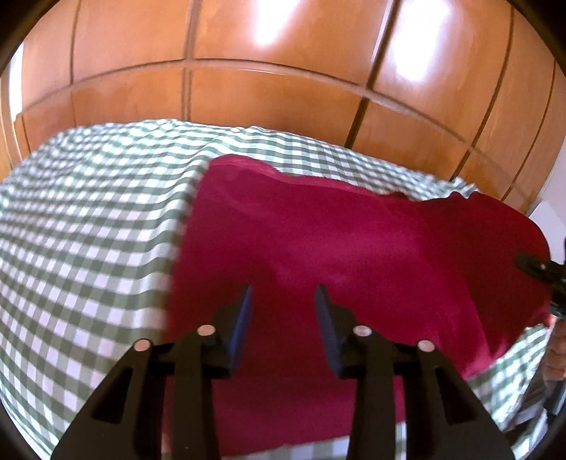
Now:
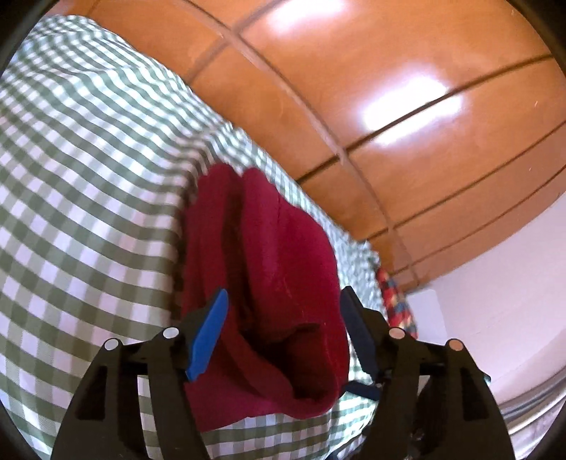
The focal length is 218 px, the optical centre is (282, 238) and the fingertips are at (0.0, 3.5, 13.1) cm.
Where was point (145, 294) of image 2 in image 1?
[144, 311]
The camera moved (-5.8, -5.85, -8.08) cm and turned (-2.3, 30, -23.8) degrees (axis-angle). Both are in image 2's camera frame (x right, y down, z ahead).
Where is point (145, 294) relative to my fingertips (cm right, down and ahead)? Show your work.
In image 1: (144, 311)
Lens distortion: too large to triangulate
Depth by eye ≈ 14.7 cm
Right of the camera ≈ -11.1 cm
Down from the camera ≈ 4.6 cm
From the fingertips = (right, down, depth) - fingertips = (-11.1, 4.6, 14.7) - (0.0, 3.5, 13.1) = (-11.1, 1.1, 1.6) cm
If I closed now, would that point be between the fingertips? no
